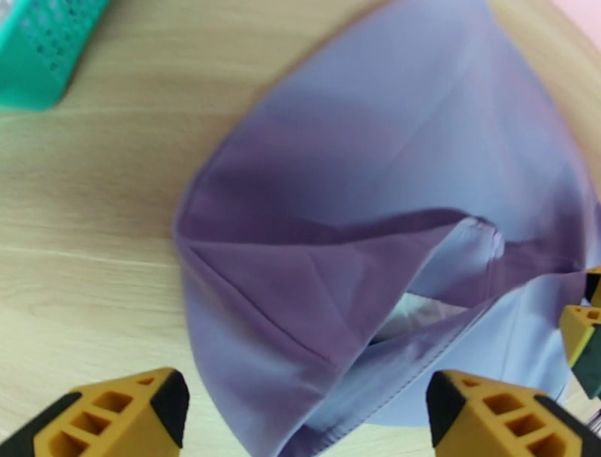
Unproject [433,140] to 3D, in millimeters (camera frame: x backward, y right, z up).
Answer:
(-190, 86, 62)

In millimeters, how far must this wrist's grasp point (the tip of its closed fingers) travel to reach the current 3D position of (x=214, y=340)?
62

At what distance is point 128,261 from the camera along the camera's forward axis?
0.158 meters

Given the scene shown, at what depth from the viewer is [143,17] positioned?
0.153m

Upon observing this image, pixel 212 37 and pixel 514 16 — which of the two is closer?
pixel 212 37

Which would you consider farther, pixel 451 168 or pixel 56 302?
pixel 451 168

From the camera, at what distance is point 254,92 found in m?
0.169

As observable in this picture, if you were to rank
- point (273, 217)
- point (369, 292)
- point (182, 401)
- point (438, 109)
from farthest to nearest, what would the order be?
point (438, 109), point (273, 217), point (369, 292), point (182, 401)

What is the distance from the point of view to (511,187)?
20.5 cm

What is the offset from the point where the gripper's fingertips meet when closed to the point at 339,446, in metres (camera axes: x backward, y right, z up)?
(-0.093, 0.023, -0.100)

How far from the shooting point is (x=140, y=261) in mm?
160

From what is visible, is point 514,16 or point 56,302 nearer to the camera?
point 56,302

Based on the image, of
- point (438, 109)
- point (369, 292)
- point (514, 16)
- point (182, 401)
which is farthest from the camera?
point (514, 16)

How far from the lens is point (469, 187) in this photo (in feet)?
0.642

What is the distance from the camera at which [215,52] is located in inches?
6.45

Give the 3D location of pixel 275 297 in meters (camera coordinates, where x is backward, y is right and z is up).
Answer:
(-0.137, -0.012, -0.027)

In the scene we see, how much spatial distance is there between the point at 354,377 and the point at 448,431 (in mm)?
79

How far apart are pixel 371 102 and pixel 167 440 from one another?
19.9cm

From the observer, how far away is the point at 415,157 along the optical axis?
187 mm

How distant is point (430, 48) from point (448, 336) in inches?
7.88

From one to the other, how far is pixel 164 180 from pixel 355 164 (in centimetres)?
10.9

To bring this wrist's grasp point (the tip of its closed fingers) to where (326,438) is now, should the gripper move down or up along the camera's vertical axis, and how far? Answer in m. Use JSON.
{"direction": "down", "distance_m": 0.057}

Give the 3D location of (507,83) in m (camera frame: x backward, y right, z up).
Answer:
(-0.208, 0.181, 0.134)

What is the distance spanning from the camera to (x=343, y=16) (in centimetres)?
17.9

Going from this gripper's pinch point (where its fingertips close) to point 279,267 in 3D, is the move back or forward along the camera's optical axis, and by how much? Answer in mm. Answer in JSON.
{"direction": "forward", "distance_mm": 56}

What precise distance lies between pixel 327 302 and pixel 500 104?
0.217 m

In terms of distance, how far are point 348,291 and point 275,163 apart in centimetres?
7.9
